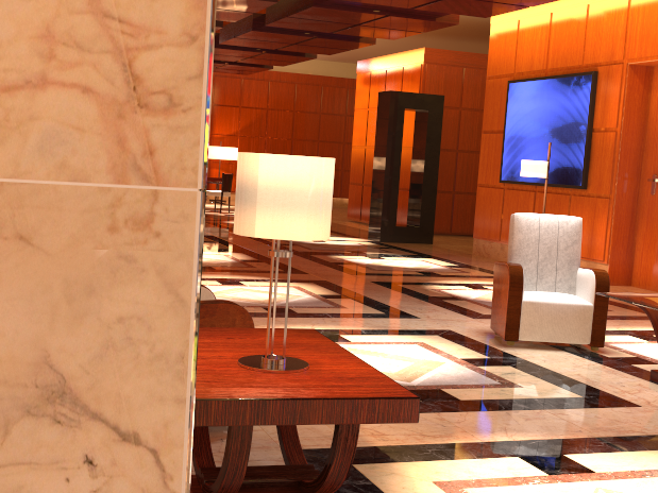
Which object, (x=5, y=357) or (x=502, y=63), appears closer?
(x=5, y=357)

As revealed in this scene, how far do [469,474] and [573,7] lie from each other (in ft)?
31.5

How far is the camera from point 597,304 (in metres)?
6.93

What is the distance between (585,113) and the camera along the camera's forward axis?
11876 mm

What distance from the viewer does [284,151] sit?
27.0 m

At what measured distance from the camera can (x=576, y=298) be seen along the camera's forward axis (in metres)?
7.06

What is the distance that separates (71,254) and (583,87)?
11.2m

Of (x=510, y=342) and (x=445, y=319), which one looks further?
(x=445, y=319)

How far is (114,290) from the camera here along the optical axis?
155cm

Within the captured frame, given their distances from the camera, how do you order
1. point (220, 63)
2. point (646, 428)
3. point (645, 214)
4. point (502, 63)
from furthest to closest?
point (220, 63), point (502, 63), point (645, 214), point (646, 428)

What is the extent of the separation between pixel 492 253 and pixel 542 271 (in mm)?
6738

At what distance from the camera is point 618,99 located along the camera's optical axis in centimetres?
1137

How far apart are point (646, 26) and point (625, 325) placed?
424 cm

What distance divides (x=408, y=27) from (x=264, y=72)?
13.3 meters

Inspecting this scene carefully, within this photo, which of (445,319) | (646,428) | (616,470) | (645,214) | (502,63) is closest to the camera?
(616,470)

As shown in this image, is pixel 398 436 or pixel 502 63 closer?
pixel 398 436

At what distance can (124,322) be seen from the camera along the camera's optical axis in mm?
1562

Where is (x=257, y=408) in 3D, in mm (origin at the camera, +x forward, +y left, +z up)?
(2823, 215, -488)

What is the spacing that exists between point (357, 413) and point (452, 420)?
1.97 meters

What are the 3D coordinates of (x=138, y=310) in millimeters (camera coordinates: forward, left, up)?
(1568, 319, -108)

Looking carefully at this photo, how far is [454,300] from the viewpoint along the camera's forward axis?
926cm

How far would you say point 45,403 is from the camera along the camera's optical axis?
1529 millimetres

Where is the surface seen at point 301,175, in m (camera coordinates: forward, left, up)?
(3.09, 0.09, 0.23)
